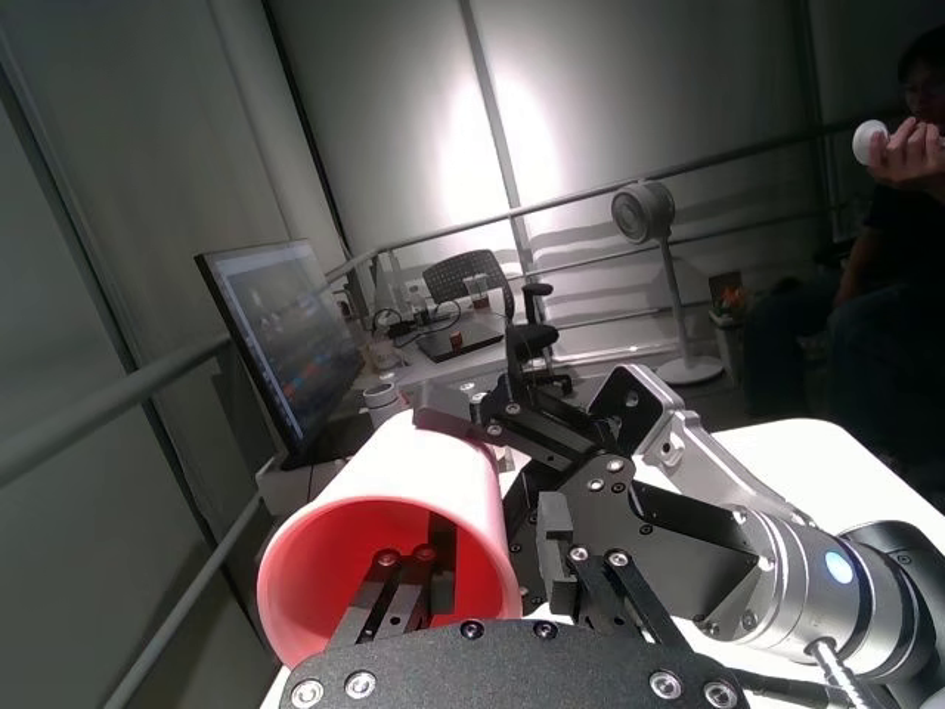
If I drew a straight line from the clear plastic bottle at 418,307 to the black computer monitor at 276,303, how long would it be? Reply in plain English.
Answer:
The distance separating the clear plastic bottle at 418,307 and the black computer monitor at 276,303 is roughly 121.8 centimeters.
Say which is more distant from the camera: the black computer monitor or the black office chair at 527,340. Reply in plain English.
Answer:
Of the black computer monitor and the black office chair at 527,340, the one farther from the camera is the black office chair.
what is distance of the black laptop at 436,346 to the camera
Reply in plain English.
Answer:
Seen from the camera, the black laptop at 436,346 lies at a depth of 181.5 centimeters.
